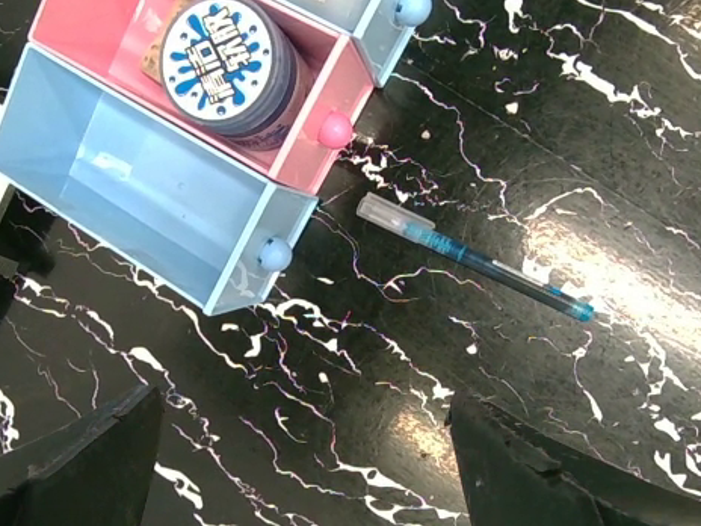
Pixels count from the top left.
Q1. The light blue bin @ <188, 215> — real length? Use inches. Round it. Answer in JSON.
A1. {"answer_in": 7}

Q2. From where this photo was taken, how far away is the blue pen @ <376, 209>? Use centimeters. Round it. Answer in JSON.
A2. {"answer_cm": 34}

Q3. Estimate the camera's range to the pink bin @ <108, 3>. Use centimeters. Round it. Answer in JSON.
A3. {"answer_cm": 35}

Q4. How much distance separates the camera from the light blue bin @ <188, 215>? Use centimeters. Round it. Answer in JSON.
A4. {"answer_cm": 38}

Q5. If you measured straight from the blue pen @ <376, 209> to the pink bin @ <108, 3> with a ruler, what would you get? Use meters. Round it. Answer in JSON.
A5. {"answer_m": 0.21}

